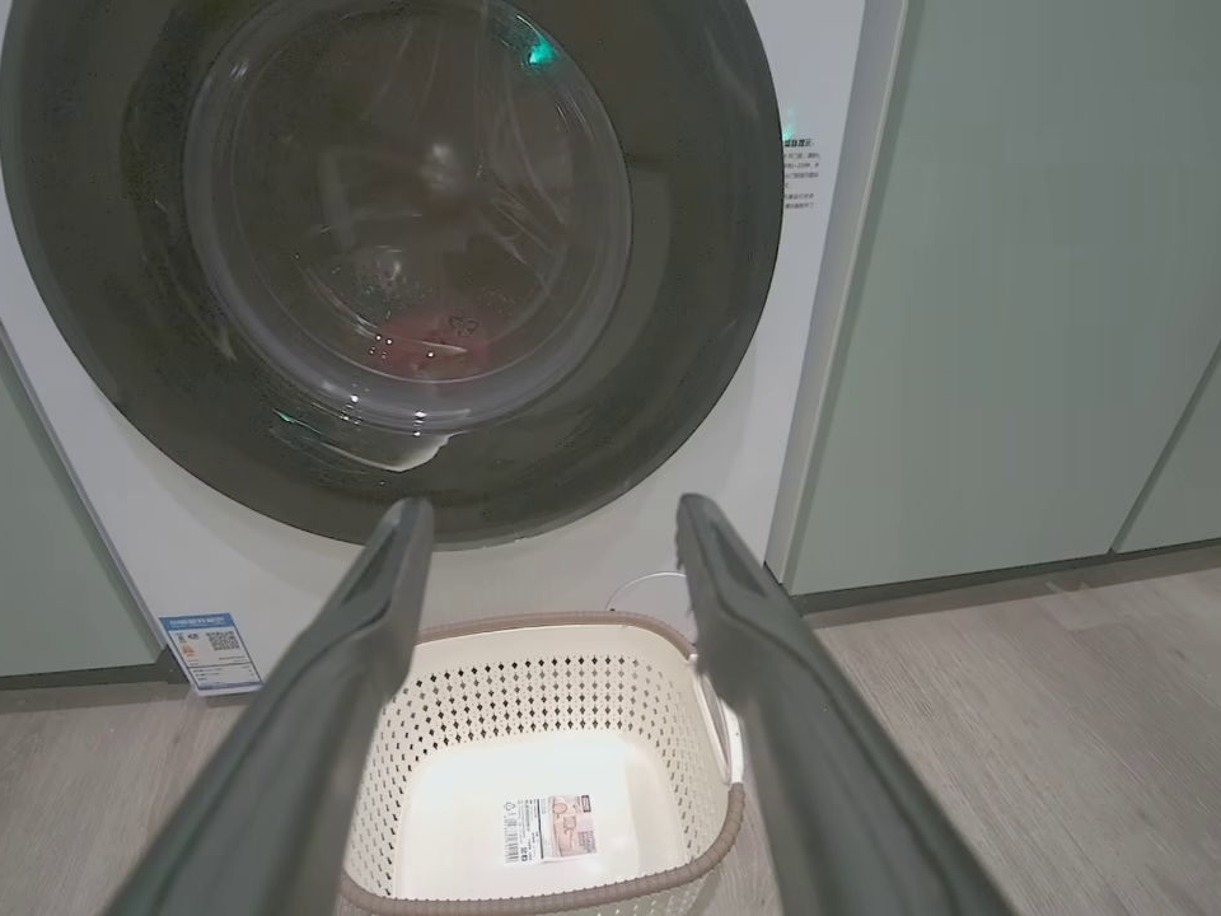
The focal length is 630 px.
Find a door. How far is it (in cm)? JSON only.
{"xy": [79, 319], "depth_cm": 39.7}
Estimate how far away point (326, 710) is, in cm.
7.1
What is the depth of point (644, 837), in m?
0.532
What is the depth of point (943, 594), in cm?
78.3
